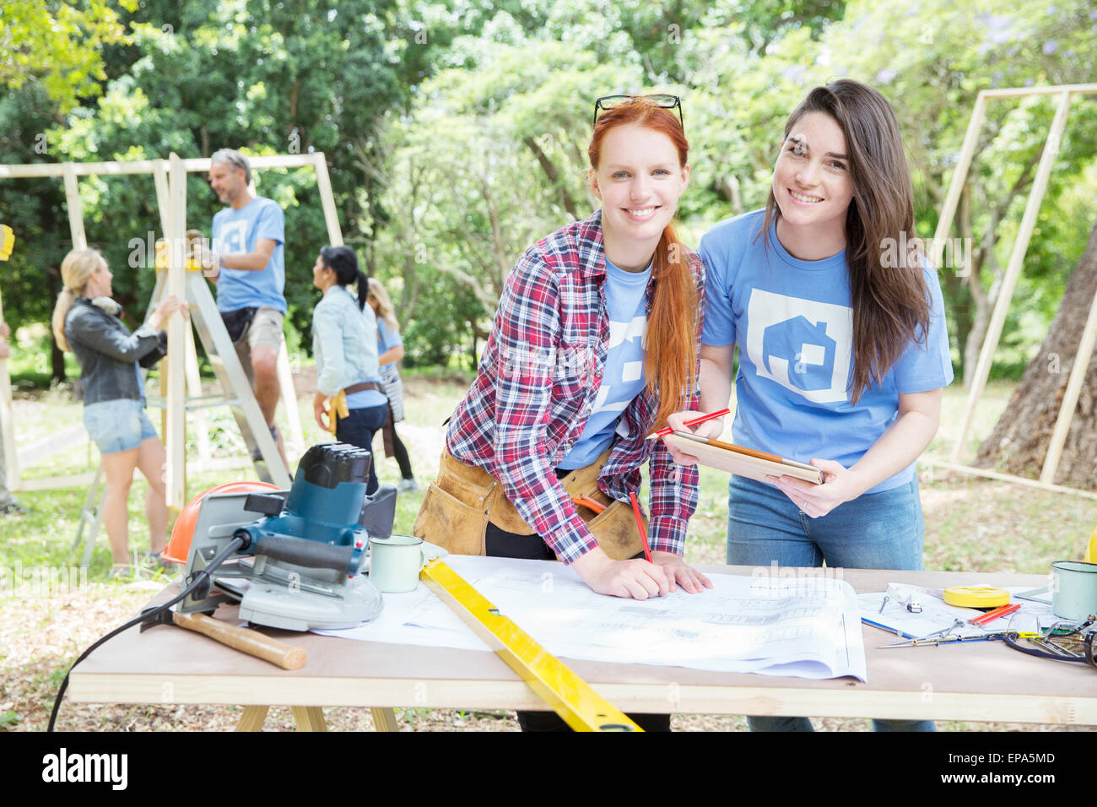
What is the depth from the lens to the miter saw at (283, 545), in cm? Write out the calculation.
Opposite edges: (196, 528), (392, 528)
True size across the view ≈ 29.6 cm
Size in the image = 392 - 196 = 196 px
Focal length ≈ 900 px
Distance from the camera = focal length * true size / size in the image = 900 * 29.6 / 196 = 135.9 cm
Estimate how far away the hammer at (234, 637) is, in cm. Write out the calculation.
Opposite edges: (166, 612), (304, 666)
True size across the view ≈ 21.0 cm
Size in the image = sqrt((304 - 166)^2 + (666 - 612)^2) = 148 px
Distance from the camera = focal length * true size / size in the image = 900 * 21.0 / 148 = 127.7 cm
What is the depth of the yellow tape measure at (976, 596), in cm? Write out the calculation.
Opposite edges: (942, 596), (1010, 596)
True size across the view ≈ 12.0 cm
Size in the image = 1010 - 942 = 68 px
Distance from the camera = focal length * true size / size in the image = 900 * 12.0 / 68 = 158.8 cm
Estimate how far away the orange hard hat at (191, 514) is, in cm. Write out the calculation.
Opposite edges: (164, 559), (262, 482)
True size across the view ≈ 22.1 cm
Size in the image = sqrt((262 - 164)^2 + (559 - 482)^2) = 125 px
Distance from the camera = focal length * true size / size in the image = 900 * 22.1 / 125 = 159.1 cm
